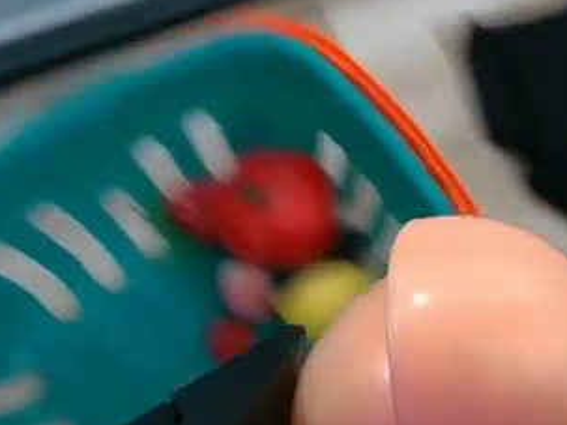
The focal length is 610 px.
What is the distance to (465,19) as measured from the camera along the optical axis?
382 mm

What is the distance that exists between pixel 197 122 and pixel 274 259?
0.275 ft

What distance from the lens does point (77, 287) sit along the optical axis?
1.039ft

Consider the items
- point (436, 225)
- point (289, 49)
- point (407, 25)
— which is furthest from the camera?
point (407, 25)

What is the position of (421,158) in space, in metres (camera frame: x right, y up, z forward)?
(0.064, 0.025, 0.274)

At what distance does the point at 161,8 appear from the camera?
0.38m

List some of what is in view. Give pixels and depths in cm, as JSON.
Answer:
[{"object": "peach-coloured toy fruit", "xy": [453, 395], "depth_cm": 7.3}]

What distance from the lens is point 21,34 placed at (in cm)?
38.1

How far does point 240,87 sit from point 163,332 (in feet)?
0.44

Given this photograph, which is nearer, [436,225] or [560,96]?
[436,225]

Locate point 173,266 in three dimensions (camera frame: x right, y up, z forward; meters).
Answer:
(-0.056, -0.029, 0.328)

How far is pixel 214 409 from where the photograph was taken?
0.07 metres

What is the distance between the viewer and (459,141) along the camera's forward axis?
36.1cm

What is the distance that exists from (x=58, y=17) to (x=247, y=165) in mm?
167

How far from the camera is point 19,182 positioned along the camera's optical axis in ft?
0.90

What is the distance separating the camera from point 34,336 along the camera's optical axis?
1.020ft

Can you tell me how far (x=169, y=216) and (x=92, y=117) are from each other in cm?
6.2

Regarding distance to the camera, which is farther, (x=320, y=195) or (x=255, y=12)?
(x=255, y=12)
